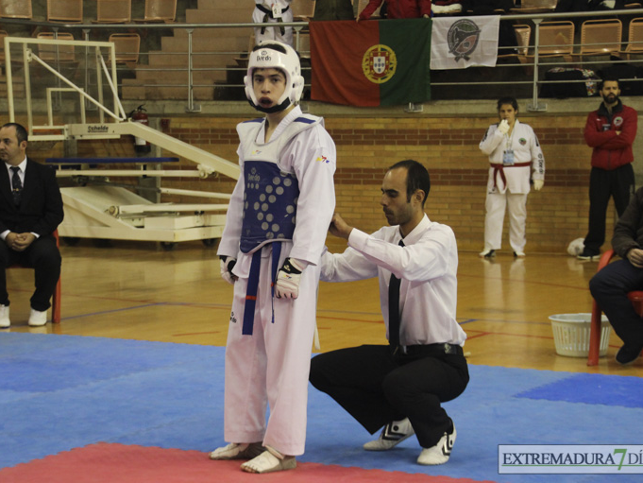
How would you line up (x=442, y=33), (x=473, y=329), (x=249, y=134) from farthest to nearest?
(x=442, y=33) > (x=473, y=329) > (x=249, y=134)

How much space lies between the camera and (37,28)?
1618cm

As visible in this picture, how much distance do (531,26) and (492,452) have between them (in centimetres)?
1147

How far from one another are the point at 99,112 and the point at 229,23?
2.95 metres

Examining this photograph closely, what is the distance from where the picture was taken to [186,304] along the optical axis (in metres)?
9.03

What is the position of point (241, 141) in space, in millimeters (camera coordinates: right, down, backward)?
(-378, -471, -4527)

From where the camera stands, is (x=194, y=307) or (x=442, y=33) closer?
(x=194, y=307)

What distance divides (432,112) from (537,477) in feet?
34.3

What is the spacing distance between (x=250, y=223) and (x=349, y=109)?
1052 centimetres

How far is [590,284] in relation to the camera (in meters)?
6.56

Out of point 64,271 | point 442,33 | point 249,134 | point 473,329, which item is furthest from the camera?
point 442,33

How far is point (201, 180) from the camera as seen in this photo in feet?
52.3

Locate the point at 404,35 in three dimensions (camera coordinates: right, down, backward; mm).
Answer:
(1168, -2894, -13557)

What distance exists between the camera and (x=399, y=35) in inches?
535

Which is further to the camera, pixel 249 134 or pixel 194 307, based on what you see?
pixel 194 307

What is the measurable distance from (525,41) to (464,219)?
2.80m

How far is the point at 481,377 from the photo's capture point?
6.04m

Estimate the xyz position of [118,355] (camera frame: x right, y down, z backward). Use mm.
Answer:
(-1428, 804, -6746)

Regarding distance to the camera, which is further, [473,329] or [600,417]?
[473,329]

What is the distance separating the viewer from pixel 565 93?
13.3 metres

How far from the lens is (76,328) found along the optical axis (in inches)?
313

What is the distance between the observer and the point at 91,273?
36.7 ft

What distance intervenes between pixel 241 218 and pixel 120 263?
8018 mm
